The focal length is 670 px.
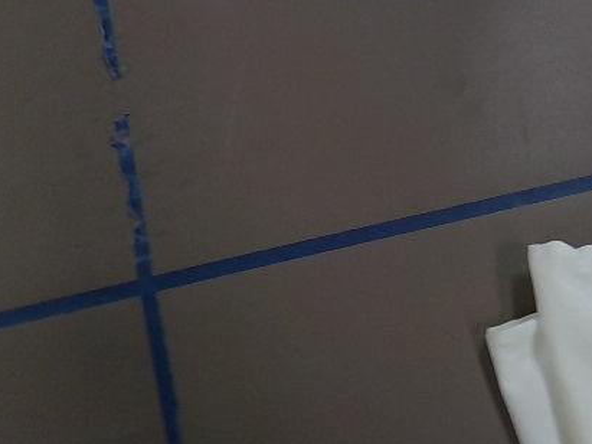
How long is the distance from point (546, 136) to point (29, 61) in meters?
0.347

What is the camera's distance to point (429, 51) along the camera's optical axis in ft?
1.479

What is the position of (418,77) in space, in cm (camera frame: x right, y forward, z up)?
(8.2, 44.5, 9.7)

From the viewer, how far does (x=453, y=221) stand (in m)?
0.408

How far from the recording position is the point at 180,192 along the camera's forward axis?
0.431 m

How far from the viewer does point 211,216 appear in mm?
423

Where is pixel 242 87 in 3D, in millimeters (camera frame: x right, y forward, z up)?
(-35, 454, 89)

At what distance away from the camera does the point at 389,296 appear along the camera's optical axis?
39.6cm

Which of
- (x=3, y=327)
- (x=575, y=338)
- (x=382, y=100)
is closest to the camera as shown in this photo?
(x=575, y=338)

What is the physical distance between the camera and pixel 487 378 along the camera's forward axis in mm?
375

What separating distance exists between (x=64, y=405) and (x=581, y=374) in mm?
296

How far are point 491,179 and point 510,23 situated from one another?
0.385 feet

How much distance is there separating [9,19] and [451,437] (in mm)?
403

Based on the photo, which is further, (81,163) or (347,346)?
(81,163)

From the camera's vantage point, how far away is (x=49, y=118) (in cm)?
45.6

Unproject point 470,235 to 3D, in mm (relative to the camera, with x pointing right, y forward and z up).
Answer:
(107, 404, -8)

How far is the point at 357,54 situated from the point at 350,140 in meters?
0.065

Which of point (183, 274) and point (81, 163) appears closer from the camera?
point (183, 274)

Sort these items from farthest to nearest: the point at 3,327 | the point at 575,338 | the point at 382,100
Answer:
the point at 382,100 → the point at 3,327 → the point at 575,338

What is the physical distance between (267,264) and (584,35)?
26.4cm

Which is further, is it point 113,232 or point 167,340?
point 113,232

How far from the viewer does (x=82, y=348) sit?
402 millimetres

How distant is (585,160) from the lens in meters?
0.413
